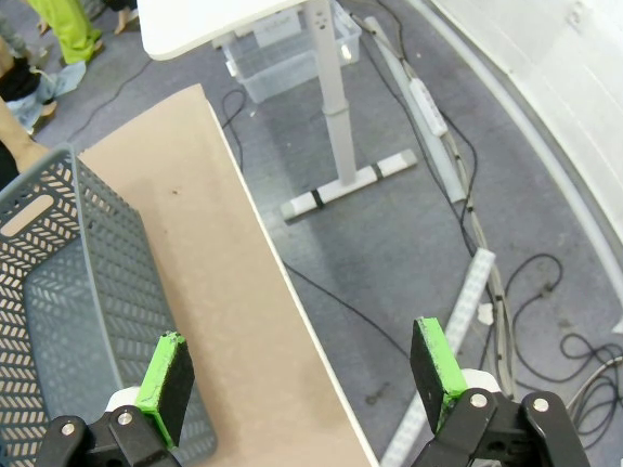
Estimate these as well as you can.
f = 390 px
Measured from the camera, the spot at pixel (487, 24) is 50.7 in away.
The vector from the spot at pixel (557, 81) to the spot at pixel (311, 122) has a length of 36.8 in.
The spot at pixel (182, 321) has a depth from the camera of 13.9 in.
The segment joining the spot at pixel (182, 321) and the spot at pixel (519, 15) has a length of 55.0 in.
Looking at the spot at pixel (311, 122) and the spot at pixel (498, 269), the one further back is the spot at pixel (311, 122).
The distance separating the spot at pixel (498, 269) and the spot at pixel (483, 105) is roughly 26.4 in.
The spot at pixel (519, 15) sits 42.5 in from the camera.
